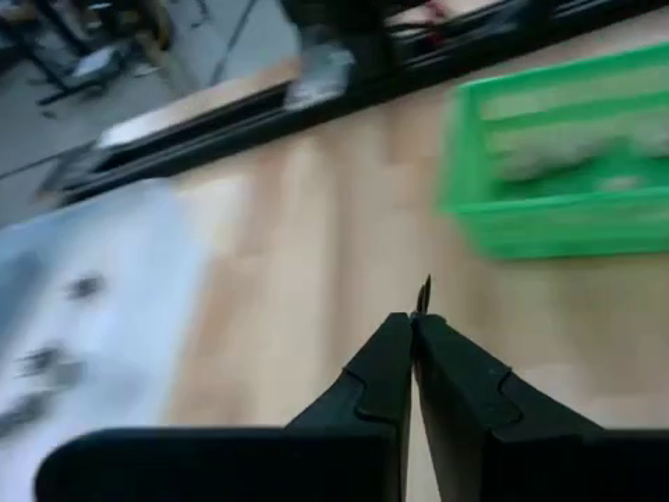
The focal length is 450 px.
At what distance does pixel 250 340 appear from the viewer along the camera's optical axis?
0.967 feet

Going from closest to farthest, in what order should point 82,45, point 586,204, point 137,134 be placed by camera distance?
point 586,204 < point 137,134 < point 82,45

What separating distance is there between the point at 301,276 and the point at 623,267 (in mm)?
194

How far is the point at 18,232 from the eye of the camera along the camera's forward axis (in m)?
0.41

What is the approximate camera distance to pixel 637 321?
0.651ft

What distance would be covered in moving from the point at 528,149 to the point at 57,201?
49.0 centimetres

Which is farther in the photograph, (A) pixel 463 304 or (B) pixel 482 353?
(A) pixel 463 304

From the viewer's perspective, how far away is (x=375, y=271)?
287 millimetres

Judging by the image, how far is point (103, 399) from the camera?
0.31 metres

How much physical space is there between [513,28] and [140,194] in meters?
0.34

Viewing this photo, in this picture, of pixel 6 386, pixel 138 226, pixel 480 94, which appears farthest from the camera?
pixel 138 226

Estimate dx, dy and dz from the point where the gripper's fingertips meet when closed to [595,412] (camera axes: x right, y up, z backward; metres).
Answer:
(0.093, -0.049, -0.075)

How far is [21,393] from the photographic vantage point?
0.35 m

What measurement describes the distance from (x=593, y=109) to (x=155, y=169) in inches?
15.99

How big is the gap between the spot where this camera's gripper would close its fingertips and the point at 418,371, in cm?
1.7

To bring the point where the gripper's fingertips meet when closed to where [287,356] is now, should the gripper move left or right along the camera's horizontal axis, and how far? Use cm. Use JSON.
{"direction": "left", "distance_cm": 4.7}

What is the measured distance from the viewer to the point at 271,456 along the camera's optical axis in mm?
36

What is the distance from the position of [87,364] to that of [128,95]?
11.875 ft

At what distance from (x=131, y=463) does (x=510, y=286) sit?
0.23m

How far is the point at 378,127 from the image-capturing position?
38.9 cm

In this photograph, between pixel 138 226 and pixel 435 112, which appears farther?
pixel 138 226

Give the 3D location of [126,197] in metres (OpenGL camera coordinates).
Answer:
(-0.171, 0.044, -0.389)

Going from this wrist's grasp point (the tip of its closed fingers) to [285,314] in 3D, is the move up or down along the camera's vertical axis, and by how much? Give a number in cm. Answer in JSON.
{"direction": "down", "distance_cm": 2.1}

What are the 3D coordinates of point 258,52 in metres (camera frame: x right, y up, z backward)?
(-0.477, 1.265, -2.925)

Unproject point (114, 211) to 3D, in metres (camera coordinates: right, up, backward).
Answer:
(-0.184, 0.033, -0.396)

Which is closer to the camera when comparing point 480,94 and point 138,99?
point 480,94

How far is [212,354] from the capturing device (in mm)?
300
